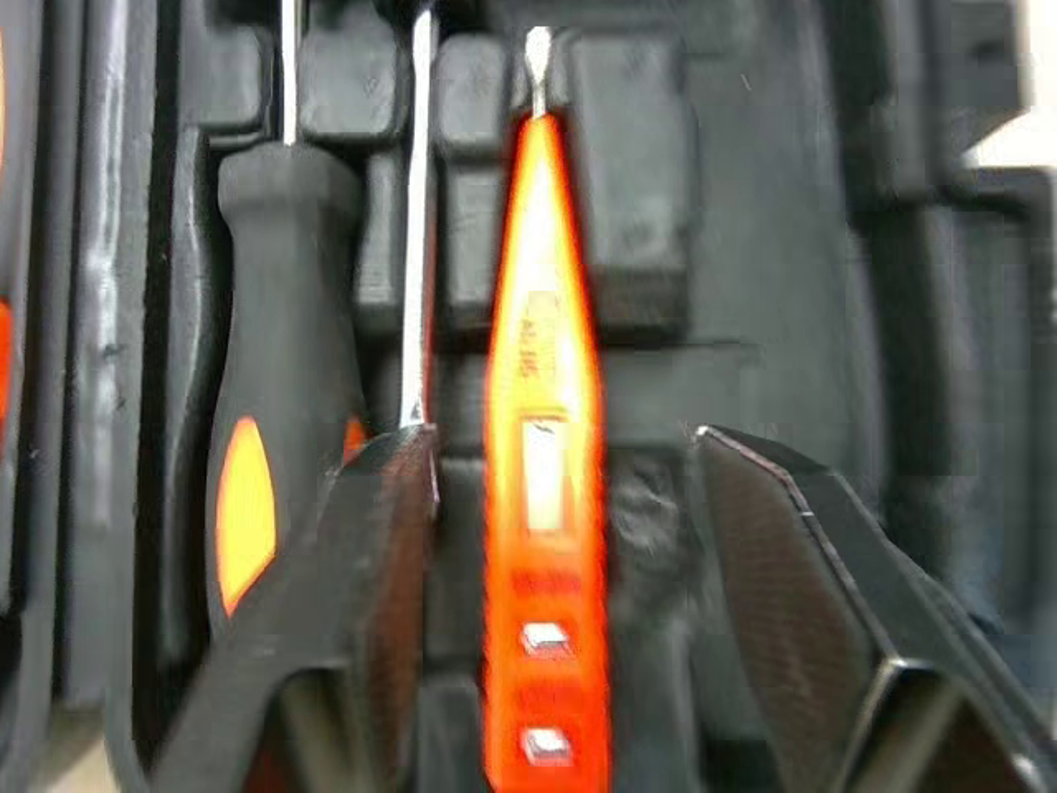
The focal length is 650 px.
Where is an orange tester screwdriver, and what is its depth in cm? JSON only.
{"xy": [545, 537], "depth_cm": 9.7}
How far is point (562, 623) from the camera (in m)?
0.095
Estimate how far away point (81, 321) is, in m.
0.109
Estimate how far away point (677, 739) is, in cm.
10.5
